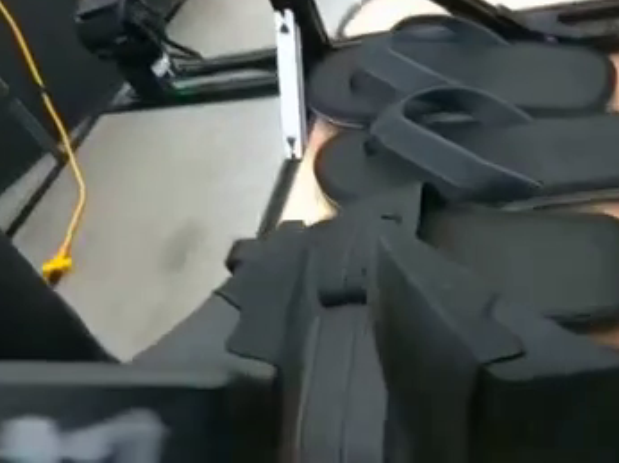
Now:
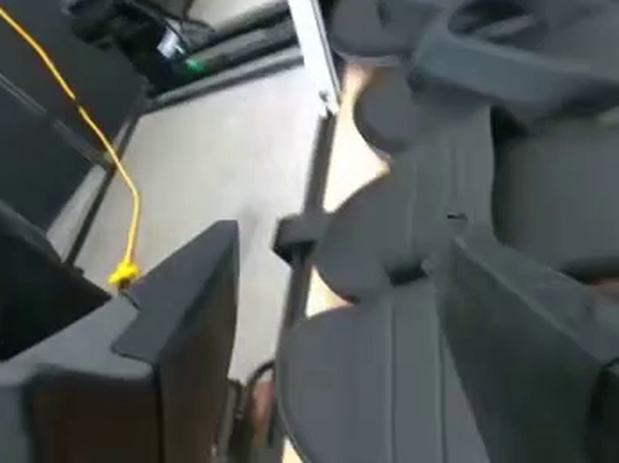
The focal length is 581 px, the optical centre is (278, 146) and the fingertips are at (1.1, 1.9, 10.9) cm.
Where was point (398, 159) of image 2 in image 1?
[344, 208]
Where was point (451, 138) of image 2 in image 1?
[389, 200]
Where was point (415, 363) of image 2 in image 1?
[330, 368]
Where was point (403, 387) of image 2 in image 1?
[317, 384]
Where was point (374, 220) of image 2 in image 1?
[316, 255]
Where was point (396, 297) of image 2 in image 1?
[324, 315]
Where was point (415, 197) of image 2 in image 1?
[353, 243]
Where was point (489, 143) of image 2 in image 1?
[417, 211]
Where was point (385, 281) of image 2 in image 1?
[317, 302]
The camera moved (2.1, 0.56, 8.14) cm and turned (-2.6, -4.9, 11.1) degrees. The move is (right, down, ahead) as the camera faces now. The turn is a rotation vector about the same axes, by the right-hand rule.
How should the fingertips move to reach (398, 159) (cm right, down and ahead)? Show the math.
Match in image 1: (344, 208)
Lens distortion: small
With the camera's turn undone = (344, 208) rotated by (2.6, 4.9, -11.1) degrees = (403, 163)
Parallax in x = 403 - 398 = 5 px, too small to triangulate
Depth: about 36.6 cm
Right of the camera = (x - centre x) * depth / focal length = (398 - 278) * 36.6 / 581 = 7.6 cm
Down from the camera = (y - centre y) * depth / focal length = (159 - 146) * 36.6 / 581 = 0.8 cm
Offset = (right, down, depth) - fingertips = (7.6, 0.8, 36.6) - (1.1, 1.9, 10.9) = (6.5, -1.1, 25.7) cm
Is that point where the fingertips would close? no
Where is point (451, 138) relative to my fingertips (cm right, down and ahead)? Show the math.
Match in image 1: (389, 200)
Lens distortion: small
With the camera's turn undone = (389, 200) rotated by (2.6, 4.9, -11.1) degrees = (447, 147)
Parallax in y = 147 - 138 = 9 px, too small to triangulate
Depth: about 34.0 cm
Right of the camera = (x - centre x) * depth / focal length = (451 - 278) * 34.0 / 581 = 10.1 cm
Down from the camera = (y - centre y) * depth / focal length = (138 - 146) * 34.0 / 581 = -0.5 cm
Offset = (right, down, depth) - fingertips = (10.1, -0.5, 34.0) - (1.1, 1.9, 10.9) = (9.0, -2.4, 23.1) cm
Is that point where the fingertips would close? no
